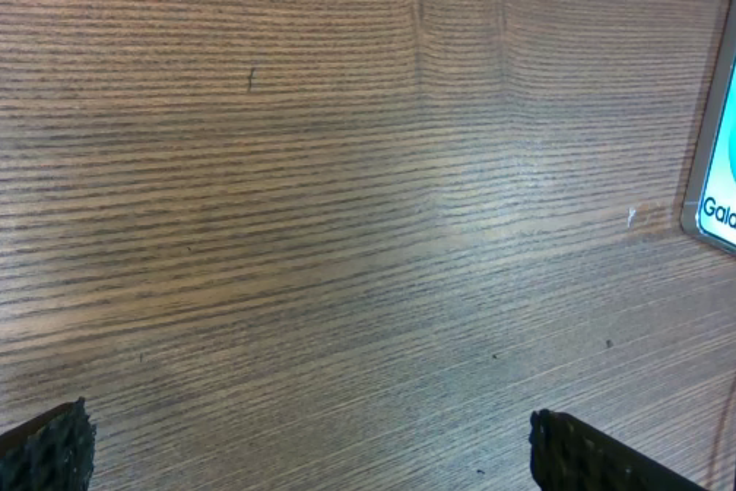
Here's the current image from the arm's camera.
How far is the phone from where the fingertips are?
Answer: The distance separating the phone from the fingertips is 24.0cm.
